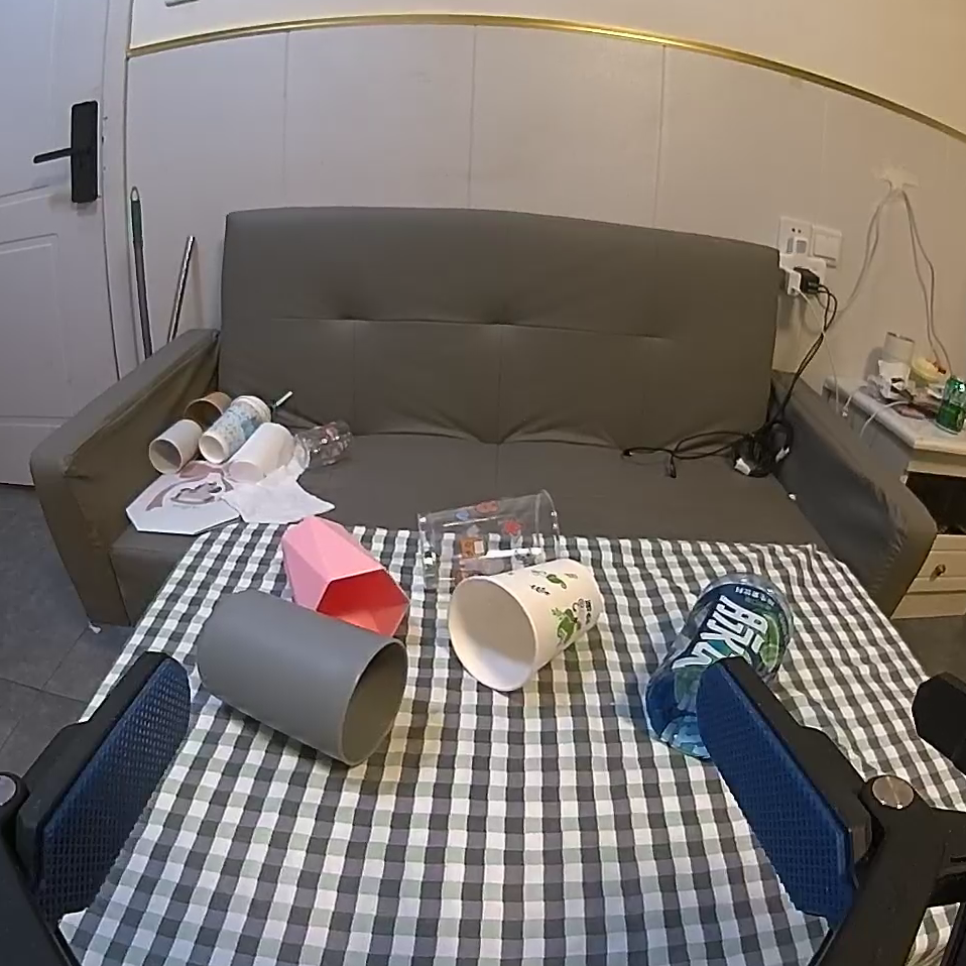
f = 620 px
**From the camera's angle, does the white paper cup @ (x=512, y=623) head right if it's pushed away from the grey cup @ (x=316, y=678)?**
Yes.

**From the camera's view, is it untrue that the white paper cup @ (x=512, y=623) is not to the left of the grey cup @ (x=316, y=678)?**
No.

